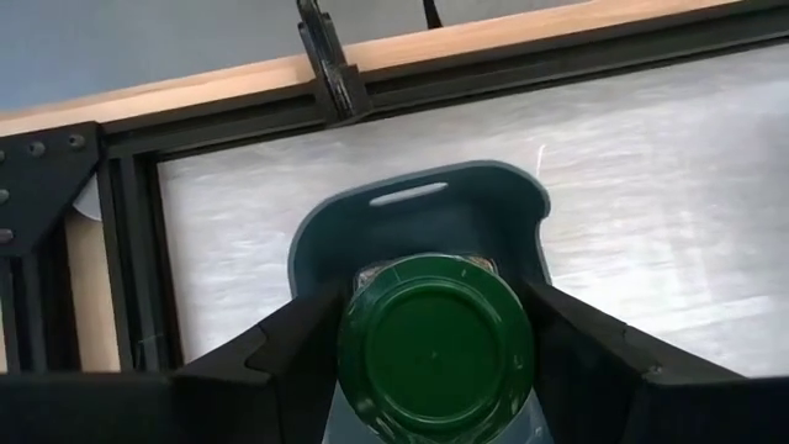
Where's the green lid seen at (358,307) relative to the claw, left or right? left
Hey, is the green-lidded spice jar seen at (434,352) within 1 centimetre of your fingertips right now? No
